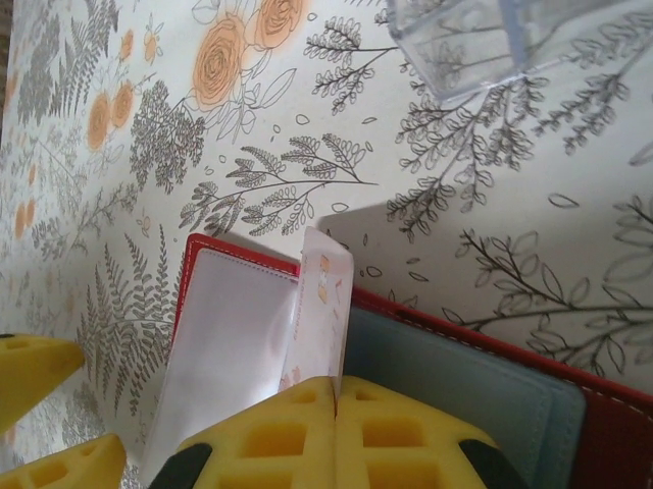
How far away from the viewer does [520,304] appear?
87mm

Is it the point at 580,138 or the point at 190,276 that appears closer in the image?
the point at 580,138

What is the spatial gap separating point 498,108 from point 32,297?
0.41 metres

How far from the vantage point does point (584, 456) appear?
0.253 feet

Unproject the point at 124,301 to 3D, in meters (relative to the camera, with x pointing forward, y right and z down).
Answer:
(0.222, -0.115, 0.032)

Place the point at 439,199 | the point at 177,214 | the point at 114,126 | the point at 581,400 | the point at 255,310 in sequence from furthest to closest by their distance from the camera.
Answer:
the point at 114,126, the point at 177,214, the point at 255,310, the point at 439,199, the point at 581,400

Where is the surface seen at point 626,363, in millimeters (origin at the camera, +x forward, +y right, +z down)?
(74, 56, 22)

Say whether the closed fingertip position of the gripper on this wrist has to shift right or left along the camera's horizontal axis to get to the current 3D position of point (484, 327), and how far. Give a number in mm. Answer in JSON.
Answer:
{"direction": "right", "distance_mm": 35}

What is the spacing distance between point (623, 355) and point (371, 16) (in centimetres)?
11.1

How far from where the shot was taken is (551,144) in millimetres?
85

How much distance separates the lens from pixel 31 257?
14.46 inches

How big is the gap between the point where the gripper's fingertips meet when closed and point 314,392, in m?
0.01

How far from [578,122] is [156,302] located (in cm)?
18.8

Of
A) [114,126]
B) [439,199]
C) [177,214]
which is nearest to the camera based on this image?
[439,199]

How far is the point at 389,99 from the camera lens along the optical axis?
11.4 cm

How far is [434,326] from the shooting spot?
0.10 m

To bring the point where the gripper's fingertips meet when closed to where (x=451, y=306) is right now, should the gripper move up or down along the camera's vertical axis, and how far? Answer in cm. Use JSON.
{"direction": "up", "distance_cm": 2.0}

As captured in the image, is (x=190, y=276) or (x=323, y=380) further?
(x=190, y=276)

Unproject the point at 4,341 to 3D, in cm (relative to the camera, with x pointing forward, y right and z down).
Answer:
(21.3, -17.6, 5.3)

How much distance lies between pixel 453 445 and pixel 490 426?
1.16 inches

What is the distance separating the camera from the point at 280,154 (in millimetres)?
144

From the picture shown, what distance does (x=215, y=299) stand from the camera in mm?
155

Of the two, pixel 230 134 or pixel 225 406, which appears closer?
pixel 225 406

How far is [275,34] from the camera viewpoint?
15.2cm

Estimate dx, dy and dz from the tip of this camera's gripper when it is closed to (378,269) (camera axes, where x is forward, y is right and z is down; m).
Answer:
(0.019, 0.012, -0.028)

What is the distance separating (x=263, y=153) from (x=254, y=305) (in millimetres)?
57

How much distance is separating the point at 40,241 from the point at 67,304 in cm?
10.1
